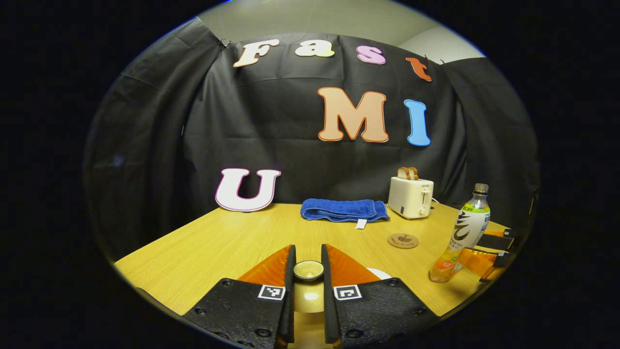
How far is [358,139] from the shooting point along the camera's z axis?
26.74 inches

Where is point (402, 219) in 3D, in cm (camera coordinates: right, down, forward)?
(34.0, 17.4, 47.2)

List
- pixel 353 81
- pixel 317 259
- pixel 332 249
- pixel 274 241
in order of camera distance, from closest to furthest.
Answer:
pixel 332 249
pixel 317 259
pixel 274 241
pixel 353 81

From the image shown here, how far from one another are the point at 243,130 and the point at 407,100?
0.90 meters

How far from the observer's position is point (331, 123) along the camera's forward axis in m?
0.67

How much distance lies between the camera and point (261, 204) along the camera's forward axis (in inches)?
23.38

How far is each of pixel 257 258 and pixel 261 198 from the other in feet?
1.26

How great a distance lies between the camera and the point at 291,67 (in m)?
0.65

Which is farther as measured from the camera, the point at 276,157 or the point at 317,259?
the point at 276,157

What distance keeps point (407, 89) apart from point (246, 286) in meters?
1.03

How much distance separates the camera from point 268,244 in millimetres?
325

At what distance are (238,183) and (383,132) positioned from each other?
2.447 ft

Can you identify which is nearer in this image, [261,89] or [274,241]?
[274,241]

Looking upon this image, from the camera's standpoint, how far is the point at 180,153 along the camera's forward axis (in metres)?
0.54

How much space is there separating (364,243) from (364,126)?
1.909ft

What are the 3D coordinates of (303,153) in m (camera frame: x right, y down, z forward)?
(-0.028, -0.129, 0.720)

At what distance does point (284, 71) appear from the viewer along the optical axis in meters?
0.65

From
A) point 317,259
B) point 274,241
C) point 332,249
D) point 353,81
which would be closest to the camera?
point 332,249

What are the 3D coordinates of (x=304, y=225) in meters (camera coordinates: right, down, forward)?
(-0.015, 0.169, 0.466)

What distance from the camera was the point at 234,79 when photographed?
0.67 m

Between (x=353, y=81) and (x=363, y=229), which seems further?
(x=353, y=81)

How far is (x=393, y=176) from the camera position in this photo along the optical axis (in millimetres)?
694

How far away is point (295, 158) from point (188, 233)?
1.882ft
